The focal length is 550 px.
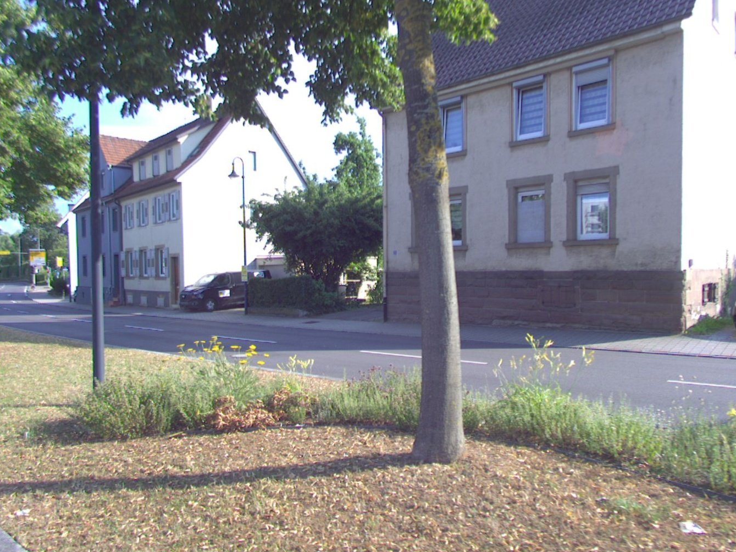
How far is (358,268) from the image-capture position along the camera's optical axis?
1113 inches

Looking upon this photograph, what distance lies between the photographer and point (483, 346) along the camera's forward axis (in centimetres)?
1317

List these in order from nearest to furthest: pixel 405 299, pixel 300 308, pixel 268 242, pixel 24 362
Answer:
pixel 24 362
pixel 405 299
pixel 300 308
pixel 268 242

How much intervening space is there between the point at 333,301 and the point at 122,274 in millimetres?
19376

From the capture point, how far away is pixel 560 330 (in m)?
14.7

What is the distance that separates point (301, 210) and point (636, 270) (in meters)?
13.8

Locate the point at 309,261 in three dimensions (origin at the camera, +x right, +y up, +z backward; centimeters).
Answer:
(-264, 60, -2440)

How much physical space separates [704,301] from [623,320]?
2.28 meters

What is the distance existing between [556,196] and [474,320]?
425cm

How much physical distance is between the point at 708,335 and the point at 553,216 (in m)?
4.60

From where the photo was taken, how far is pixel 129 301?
1373 inches

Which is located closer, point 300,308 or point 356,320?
point 356,320

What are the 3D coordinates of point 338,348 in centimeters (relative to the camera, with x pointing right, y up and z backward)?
(-69, -168, -1305)

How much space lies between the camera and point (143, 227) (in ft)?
109

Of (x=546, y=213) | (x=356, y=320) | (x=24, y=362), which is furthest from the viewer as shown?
(x=356, y=320)

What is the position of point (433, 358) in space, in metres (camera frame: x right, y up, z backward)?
(1.31, -1.60, -10.93)

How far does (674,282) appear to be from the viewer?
13.1 m

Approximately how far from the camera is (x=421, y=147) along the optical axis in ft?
12.5

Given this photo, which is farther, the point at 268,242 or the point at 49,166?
the point at 268,242

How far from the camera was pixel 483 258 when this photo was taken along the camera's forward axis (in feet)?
54.1

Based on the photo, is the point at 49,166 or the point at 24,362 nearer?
the point at 24,362

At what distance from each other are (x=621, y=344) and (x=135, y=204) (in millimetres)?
29964

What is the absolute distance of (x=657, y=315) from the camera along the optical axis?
13.3 m
